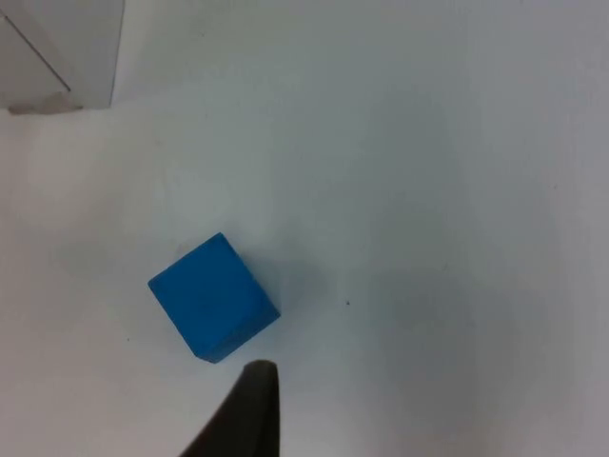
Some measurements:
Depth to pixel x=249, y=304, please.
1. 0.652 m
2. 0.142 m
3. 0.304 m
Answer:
3.
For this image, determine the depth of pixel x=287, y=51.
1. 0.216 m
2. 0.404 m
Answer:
2.
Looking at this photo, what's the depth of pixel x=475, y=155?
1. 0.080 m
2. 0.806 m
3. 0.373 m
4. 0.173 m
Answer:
3.
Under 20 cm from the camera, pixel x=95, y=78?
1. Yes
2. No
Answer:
2.
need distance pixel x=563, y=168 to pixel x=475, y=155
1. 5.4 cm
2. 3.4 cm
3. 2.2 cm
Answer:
1.
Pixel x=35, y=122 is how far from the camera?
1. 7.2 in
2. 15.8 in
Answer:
2.
